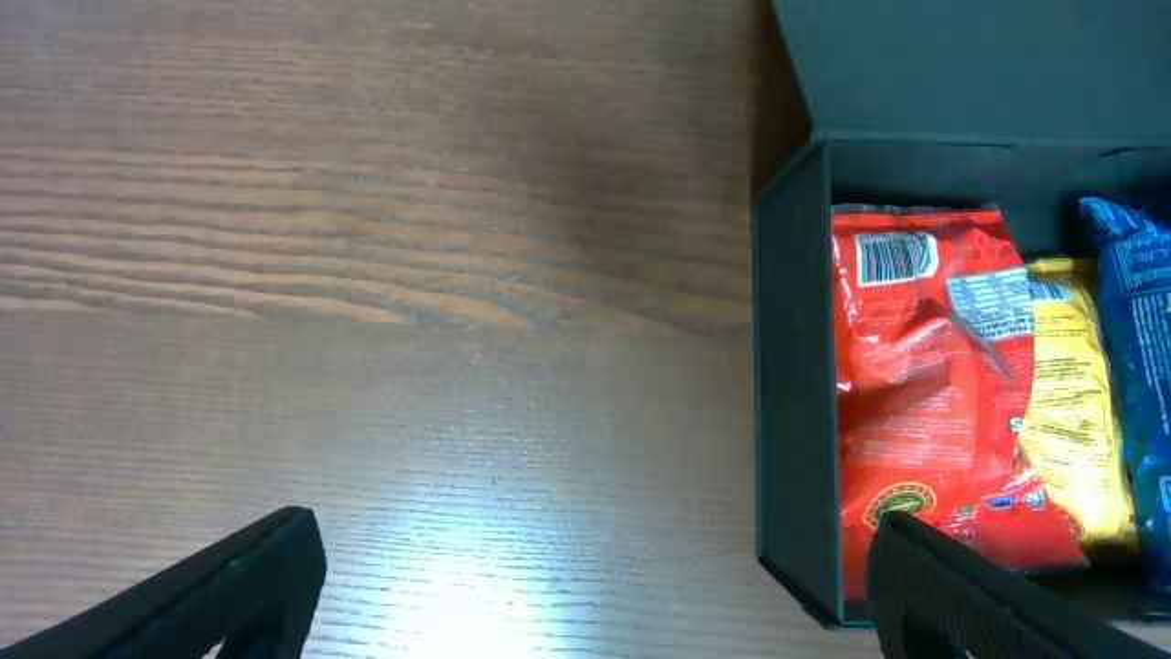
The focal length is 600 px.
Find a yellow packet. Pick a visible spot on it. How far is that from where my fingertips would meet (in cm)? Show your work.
Where the fingertips would meet: pixel (584, 543), depth ~ 9.5 cm
Yellow packet: pixel (1071, 436), depth ~ 25.1 cm
Ahead = object depth - fingertip depth = 25.1 - 9.5 = 15.6 cm
Right of the fingertips ~ 20.7 cm
Down from the fingertips ~ 1.1 cm
Distance = sqrt(ahead**2 + right**2 + down**2) = sqrt(15.6**2 + 20.7**2 + 1.1**2) = 25.9 cm
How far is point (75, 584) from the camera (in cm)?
27.6
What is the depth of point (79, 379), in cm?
28.3
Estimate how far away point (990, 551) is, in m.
0.246
